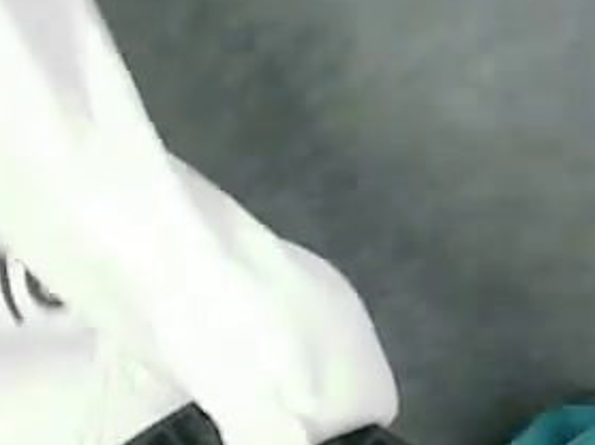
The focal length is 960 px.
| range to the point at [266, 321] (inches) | 5 |
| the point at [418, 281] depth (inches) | 14 |
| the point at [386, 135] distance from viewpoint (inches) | 14 |
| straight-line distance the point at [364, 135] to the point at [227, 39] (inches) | 2 |
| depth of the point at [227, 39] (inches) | 13 |
